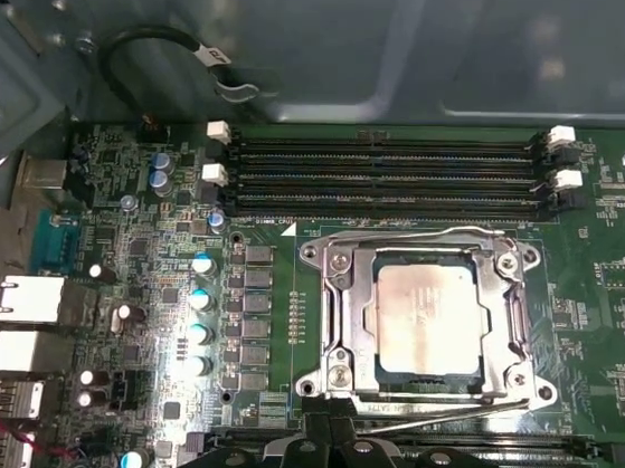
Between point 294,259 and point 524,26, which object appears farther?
point 294,259

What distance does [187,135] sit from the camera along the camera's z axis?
0.694 ft

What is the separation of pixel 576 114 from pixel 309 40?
0.129 metres

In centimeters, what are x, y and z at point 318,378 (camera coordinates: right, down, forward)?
(0.2, 5.8, 17.7)

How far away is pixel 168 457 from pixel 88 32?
0.162 meters

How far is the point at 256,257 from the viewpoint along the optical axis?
18.8cm

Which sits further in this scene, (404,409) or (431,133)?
(431,133)

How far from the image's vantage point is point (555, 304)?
0.188 meters

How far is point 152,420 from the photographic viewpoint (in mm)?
173

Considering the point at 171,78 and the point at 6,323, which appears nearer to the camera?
the point at 6,323

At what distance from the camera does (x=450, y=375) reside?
17.4cm

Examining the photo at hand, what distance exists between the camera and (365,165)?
20.2 cm

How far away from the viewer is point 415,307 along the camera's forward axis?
0.179 meters

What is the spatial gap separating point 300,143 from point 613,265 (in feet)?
0.484

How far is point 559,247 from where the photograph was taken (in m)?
0.195

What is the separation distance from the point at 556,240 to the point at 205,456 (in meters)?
0.170

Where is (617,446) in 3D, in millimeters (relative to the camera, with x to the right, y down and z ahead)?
(107, 75, 154)

